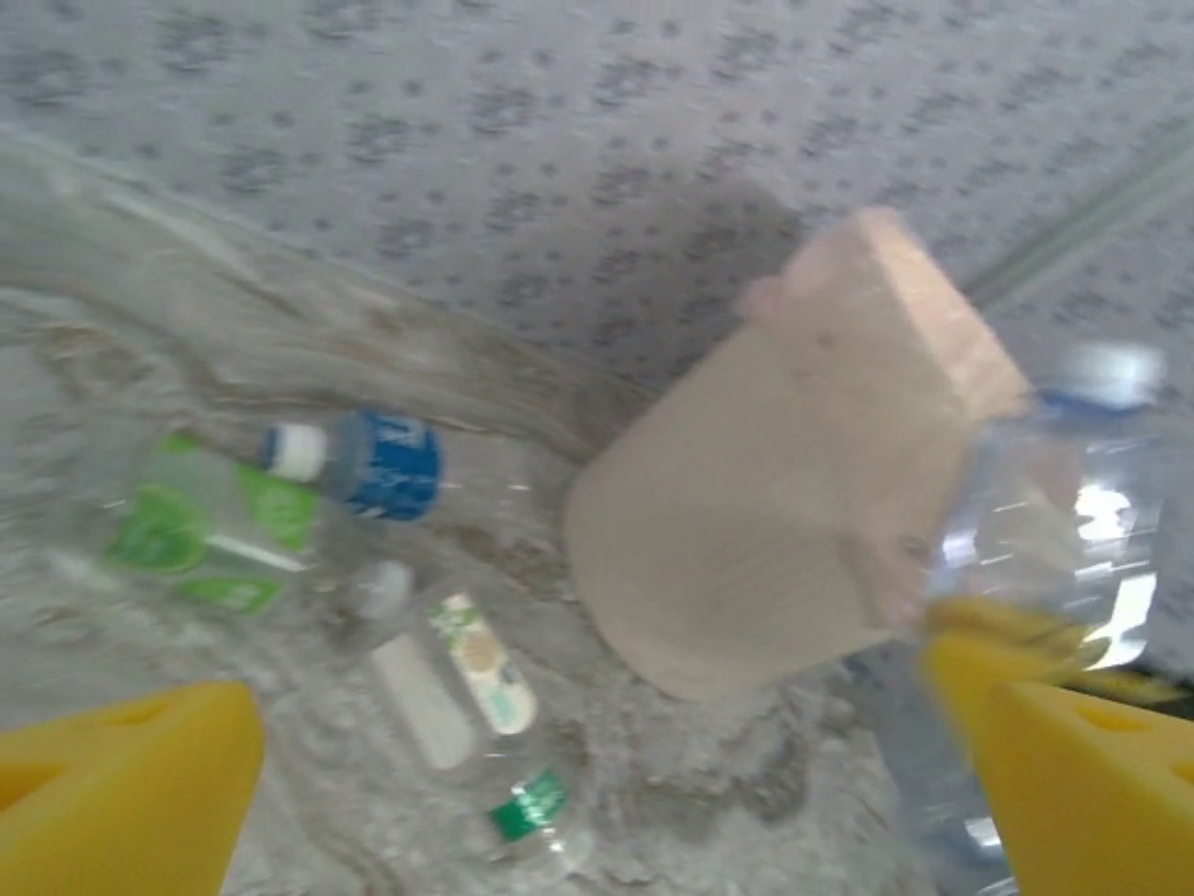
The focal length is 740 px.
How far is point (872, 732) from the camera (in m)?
0.719
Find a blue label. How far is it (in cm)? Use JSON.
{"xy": [400, 476], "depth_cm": 41.1}
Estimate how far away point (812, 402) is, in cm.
40.7
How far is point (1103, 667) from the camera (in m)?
0.227
